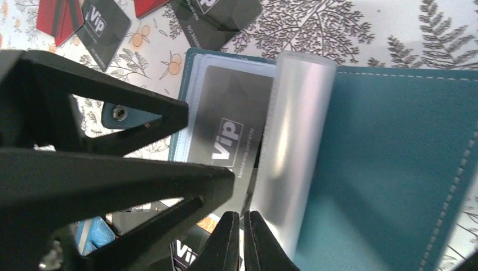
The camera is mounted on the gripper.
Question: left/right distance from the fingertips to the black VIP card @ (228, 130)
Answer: left 1.0 cm

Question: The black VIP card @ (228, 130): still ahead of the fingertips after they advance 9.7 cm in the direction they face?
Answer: nope

